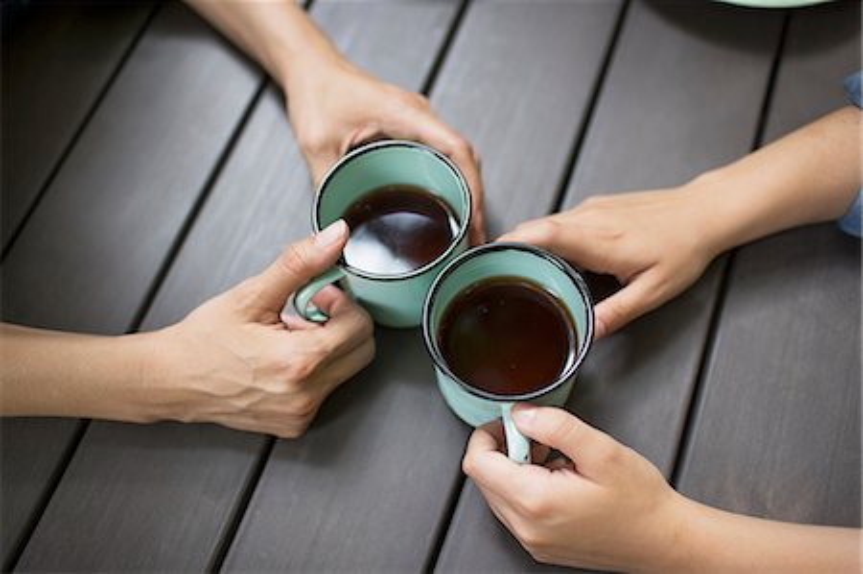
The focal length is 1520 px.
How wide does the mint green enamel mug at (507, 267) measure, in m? Maybe 0.084m.
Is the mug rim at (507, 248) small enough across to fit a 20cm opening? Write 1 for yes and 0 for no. 1
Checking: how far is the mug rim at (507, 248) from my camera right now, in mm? 749mm or so.
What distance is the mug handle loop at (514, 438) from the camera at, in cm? That's 72.5cm.
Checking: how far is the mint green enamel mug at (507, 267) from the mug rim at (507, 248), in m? 0.016m
